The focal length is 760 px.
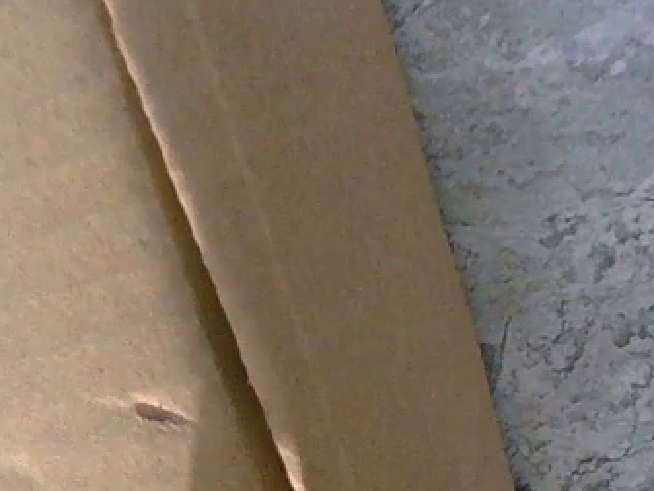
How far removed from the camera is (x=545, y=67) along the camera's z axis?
0.357ft

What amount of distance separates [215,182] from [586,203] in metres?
0.060

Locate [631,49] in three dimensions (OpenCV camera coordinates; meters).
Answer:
(0.041, -0.026, 0.103)

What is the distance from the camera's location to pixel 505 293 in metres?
0.119

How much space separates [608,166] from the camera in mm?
108

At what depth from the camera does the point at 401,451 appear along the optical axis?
9.3cm

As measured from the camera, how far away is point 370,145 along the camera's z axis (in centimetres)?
10.1

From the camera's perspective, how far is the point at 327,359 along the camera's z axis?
0.085 meters

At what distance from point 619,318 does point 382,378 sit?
4.2 cm

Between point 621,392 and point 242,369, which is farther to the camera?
point 621,392

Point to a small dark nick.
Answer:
(160, 414)

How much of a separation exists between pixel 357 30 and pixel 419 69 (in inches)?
0.63

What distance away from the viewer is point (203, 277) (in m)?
0.079

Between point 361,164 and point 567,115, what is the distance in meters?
0.033

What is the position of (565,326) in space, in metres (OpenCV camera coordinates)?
(0.037, 0.013, 0.116)

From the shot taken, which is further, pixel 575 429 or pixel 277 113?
pixel 575 429

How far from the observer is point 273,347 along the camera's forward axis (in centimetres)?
8.0
